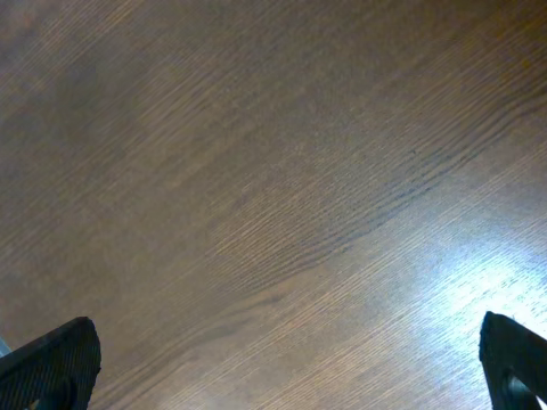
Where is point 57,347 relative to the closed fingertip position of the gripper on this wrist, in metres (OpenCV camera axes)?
(-0.046, -0.004, -0.017)

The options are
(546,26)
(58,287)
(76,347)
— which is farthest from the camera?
(58,287)

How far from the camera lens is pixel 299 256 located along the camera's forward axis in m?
0.323

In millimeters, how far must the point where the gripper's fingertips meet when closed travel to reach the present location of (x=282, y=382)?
269

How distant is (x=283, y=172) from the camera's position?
0.318 metres

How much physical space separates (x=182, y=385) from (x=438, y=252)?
258 mm

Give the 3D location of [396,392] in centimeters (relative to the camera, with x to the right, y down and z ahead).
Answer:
(10.9, 16.7, 32.7)

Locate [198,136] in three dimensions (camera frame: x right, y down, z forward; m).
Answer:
(-0.065, -0.060, 0.321)

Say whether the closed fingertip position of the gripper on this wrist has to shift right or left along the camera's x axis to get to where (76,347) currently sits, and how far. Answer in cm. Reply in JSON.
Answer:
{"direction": "left", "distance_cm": 4.5}

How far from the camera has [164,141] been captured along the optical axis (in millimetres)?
323

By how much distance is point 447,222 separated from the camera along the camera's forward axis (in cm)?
31.2

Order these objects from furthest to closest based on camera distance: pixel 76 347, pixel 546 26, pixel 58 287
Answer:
pixel 58 287 > pixel 546 26 > pixel 76 347

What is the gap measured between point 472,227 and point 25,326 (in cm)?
41.5

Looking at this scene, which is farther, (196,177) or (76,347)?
(196,177)

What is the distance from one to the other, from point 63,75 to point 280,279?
264mm

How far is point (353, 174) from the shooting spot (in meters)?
0.314

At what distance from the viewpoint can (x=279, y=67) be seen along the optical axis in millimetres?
311

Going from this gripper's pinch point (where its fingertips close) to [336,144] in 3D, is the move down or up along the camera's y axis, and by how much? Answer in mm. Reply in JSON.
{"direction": "up", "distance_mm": 86}

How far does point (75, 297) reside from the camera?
0.341 metres

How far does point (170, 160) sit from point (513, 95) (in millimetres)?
293

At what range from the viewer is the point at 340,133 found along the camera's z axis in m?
0.312

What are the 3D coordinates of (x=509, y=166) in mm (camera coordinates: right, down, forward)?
(197, -32, 305)

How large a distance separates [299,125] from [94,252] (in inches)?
8.52

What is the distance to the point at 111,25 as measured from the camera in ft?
1.045

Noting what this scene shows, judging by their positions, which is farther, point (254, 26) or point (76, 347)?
point (254, 26)

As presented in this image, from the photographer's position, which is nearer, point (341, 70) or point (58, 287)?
point (341, 70)

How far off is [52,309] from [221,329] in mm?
160
